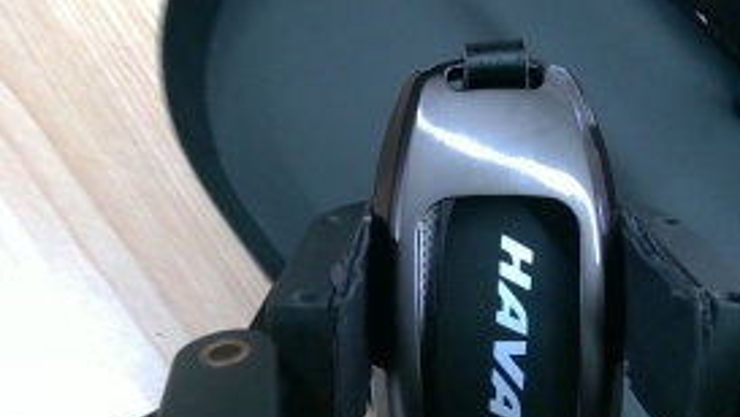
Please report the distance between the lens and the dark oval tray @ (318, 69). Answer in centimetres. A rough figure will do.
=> 19 cm.
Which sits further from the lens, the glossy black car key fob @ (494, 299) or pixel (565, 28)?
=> Pixel (565, 28) is the farther one.
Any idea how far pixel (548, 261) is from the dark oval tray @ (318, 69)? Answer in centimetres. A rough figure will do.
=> 13 cm or so.
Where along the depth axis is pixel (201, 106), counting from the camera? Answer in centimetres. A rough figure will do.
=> Approximately 19 cm.
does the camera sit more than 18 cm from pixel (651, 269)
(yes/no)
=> no
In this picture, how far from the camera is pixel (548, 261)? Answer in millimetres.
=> It's 82 mm away.
